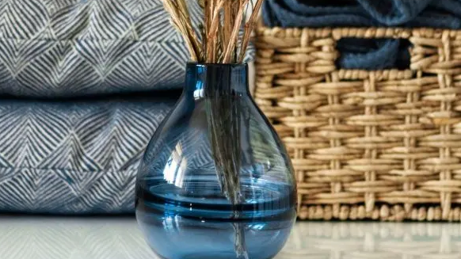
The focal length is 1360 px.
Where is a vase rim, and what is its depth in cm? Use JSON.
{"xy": [217, 63], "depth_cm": 133.2}
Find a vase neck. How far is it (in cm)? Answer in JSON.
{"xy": [215, 79], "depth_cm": 132.9}
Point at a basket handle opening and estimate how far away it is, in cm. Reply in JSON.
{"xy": [374, 53], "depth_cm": 159.2}
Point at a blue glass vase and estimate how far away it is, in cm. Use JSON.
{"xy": [215, 178], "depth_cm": 130.6}
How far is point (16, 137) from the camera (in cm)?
159.0
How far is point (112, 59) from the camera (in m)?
1.582
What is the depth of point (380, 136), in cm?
160.6
